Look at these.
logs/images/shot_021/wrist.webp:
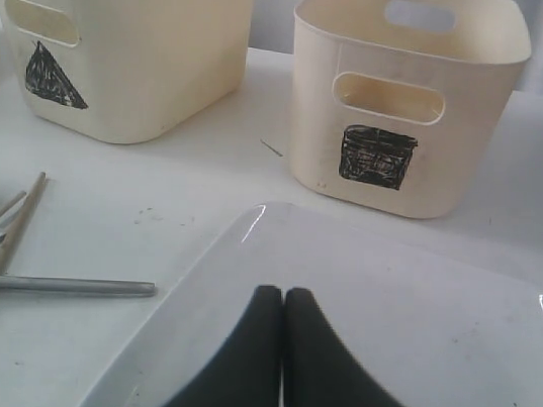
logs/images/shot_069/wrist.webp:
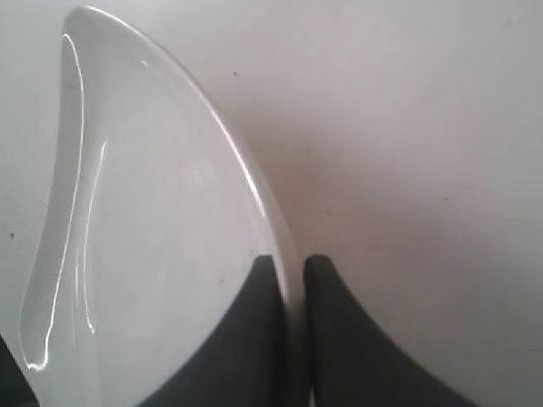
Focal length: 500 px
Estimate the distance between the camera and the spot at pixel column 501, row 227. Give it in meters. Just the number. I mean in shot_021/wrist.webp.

0.429

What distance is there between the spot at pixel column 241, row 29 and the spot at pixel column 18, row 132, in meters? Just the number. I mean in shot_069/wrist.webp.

0.199

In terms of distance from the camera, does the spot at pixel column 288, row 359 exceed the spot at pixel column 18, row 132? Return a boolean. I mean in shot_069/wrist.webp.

False

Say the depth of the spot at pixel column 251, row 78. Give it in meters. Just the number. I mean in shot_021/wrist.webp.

0.653

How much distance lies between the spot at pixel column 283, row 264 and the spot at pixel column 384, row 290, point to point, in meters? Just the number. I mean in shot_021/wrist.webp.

0.074

